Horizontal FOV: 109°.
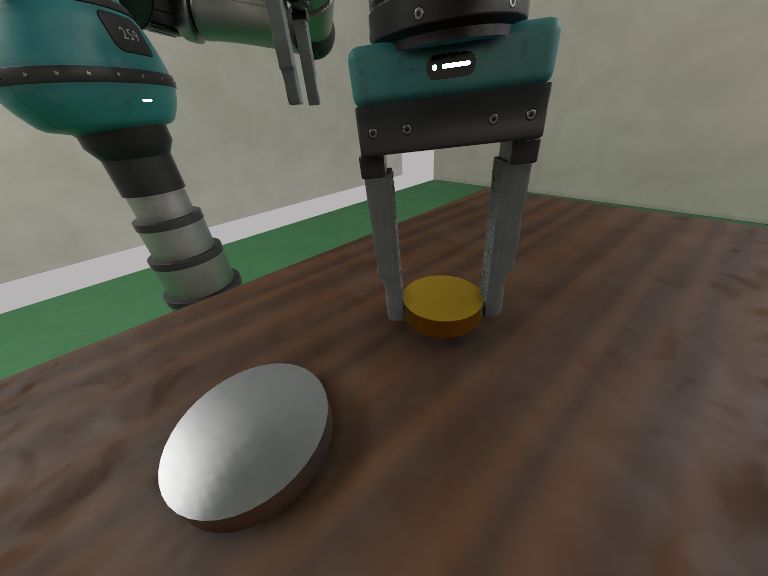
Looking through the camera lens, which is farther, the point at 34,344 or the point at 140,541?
the point at 34,344

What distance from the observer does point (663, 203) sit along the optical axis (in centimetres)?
247.1

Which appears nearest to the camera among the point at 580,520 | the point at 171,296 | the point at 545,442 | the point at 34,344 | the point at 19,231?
the point at 580,520

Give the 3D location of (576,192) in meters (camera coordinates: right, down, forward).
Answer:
(2.053, -1.018, 2.928)

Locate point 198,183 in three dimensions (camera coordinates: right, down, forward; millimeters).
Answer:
(-1966, -1108, 2911)

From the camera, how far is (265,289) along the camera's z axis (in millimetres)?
280

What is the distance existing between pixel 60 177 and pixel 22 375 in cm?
334.3

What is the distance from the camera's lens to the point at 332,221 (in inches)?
116.58

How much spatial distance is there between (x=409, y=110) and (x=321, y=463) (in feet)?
0.553

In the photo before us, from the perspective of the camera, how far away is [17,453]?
15.3 cm

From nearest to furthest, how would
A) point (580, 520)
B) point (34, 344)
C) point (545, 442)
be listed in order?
point (580, 520) < point (545, 442) < point (34, 344)

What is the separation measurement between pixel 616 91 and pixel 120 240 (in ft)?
15.663

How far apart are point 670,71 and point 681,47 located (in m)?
0.142

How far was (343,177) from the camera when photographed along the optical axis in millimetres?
4010

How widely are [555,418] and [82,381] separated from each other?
30.8 cm

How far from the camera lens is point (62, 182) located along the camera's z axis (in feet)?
7.553

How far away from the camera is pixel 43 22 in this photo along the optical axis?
13.11 inches

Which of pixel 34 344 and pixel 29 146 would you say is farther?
pixel 29 146

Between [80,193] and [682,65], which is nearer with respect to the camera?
[682,65]

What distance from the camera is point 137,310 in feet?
5.842

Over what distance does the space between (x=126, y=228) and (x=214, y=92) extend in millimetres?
1592

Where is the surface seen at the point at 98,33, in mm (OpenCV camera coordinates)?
(-381, -340, 366)

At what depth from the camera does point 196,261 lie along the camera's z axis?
1.819 feet
